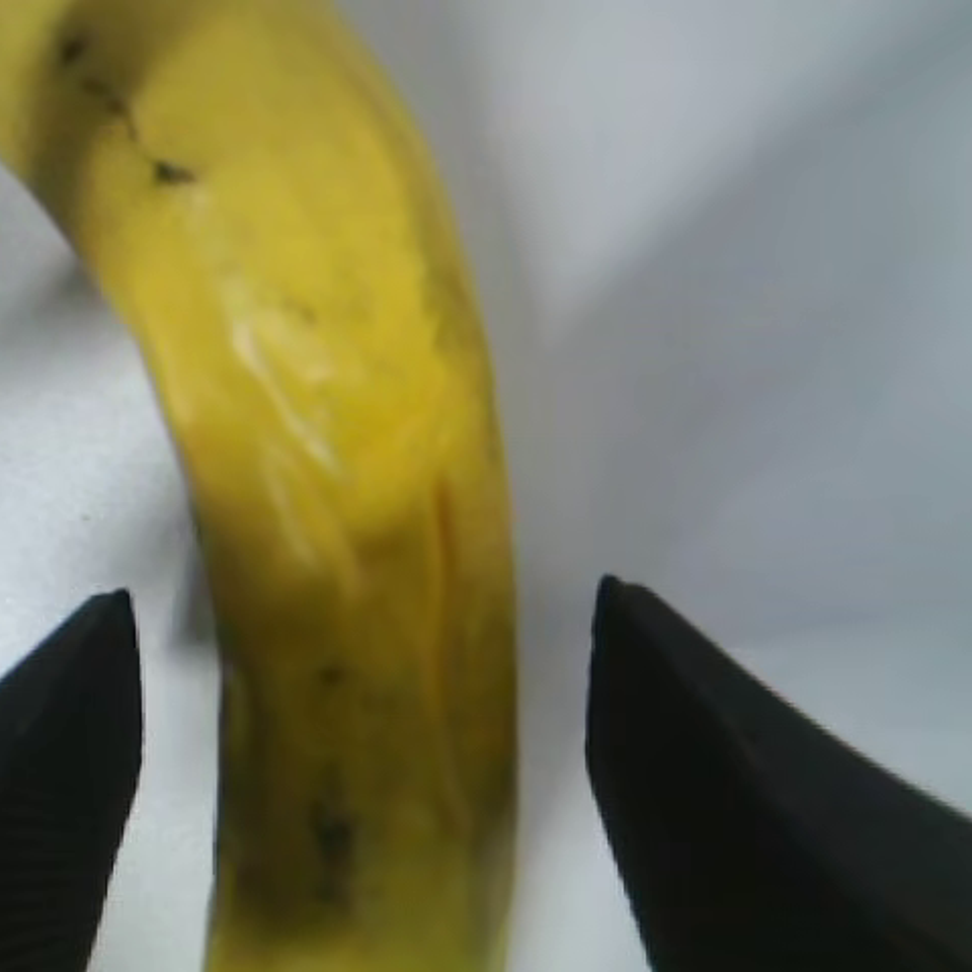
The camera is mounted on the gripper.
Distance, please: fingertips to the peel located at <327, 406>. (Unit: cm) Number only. 4.3
